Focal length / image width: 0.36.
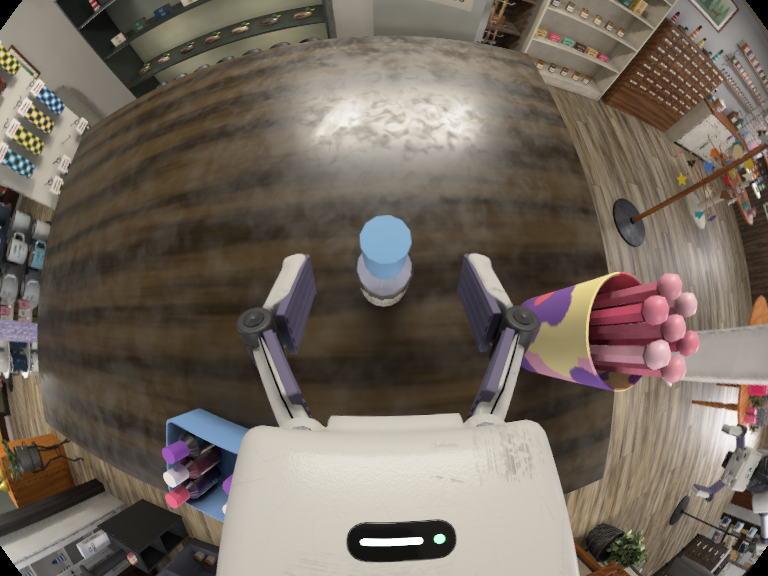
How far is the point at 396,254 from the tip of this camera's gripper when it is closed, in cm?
3.0

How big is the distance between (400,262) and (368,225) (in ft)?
0.098

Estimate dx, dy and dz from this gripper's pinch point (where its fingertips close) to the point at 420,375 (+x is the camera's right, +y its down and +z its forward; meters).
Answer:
(0.041, 0.106, 0.177)

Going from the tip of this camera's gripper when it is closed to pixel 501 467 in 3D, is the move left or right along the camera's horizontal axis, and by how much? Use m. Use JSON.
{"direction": "right", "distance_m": 0.022}

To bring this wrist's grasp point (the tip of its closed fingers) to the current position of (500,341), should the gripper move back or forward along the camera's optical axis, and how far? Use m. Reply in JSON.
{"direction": "back", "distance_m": 0.044}

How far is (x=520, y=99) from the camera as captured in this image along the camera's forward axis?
15.23 inches

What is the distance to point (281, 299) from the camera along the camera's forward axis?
0.350 feet

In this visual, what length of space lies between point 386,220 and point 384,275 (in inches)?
1.70

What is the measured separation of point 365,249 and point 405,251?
0.023 meters

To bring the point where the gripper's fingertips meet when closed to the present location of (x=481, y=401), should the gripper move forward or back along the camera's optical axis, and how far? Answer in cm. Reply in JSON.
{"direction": "back", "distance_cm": 5.7}

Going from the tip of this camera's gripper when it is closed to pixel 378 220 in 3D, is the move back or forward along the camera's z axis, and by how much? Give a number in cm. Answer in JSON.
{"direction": "forward", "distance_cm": 2.7}

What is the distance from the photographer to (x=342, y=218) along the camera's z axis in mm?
343

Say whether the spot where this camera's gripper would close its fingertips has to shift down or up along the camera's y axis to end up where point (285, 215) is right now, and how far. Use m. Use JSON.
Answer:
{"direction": "up", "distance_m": 0.093}

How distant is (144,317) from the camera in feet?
1.047

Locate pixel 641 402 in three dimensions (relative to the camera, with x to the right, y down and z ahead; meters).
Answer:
(2.105, 0.936, 1.442)

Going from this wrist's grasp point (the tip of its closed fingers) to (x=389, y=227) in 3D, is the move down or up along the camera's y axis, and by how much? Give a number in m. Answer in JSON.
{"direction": "up", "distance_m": 0.033}

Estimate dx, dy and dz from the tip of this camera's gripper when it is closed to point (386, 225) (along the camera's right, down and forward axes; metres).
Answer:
(0.000, -0.034, 0.027)

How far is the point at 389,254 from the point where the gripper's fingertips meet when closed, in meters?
0.029

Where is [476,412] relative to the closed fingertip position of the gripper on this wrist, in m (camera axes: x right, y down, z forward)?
(0.027, 0.041, -0.060)

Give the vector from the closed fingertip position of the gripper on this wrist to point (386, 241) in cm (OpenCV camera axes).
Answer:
(0.0, -2.4, 2.5)
